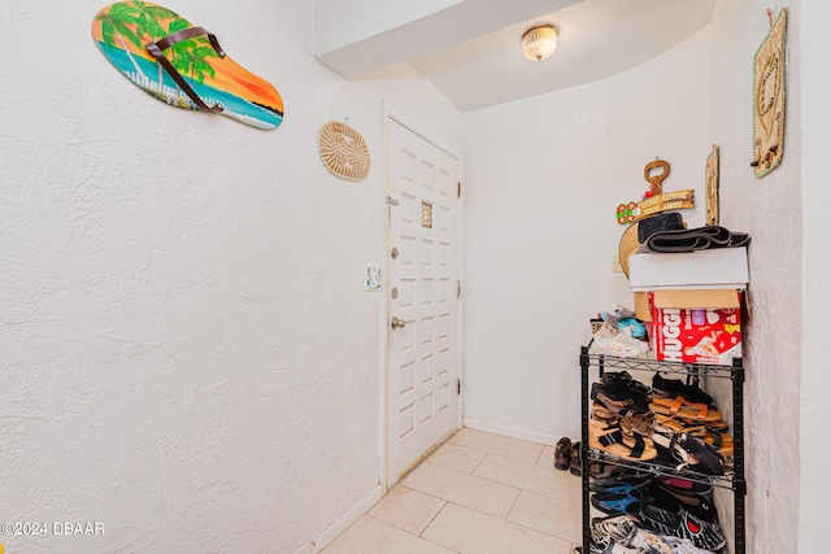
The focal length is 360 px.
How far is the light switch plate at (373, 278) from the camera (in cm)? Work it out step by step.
Opposite edges: (373, 265), (373, 291)
True span parallel to the image plane ~ 13.8 cm
Span in the image = 291 - 265 = 26 px
Depth = focal length * true span / span in the image = 360 * 13.8 / 26 = 191.1 cm
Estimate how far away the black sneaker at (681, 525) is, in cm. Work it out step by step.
Opposite edges: (639, 510), (725, 541)
True span parallel to the image plane ~ 37.5 cm
Span in the image = sqrt((725 - 639)**2 + (541 - 510)**2) = 91 px
Depth = focal length * true span / span in the image = 360 * 37.5 / 91 = 148.4 cm
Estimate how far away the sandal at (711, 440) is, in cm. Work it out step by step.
Opposite edges: (691, 429), (731, 457)
True span parallel to the image plane ~ 17.4 cm
Span in the image = sqrt((731 - 691)**2 + (457 - 429)**2) = 49 px
Depth = focal length * true span / span in the image = 360 * 17.4 / 49 = 127.8 cm
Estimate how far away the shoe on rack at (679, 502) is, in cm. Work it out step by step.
Opposite edges: (649, 490), (717, 511)
True span parallel to the image plane ~ 32.0 cm
Span in the image = sqrt((717 - 649)**2 + (511 - 490)**2) = 71 px
Depth = focal length * true span / span in the image = 360 * 32.0 / 71 = 162.3 cm
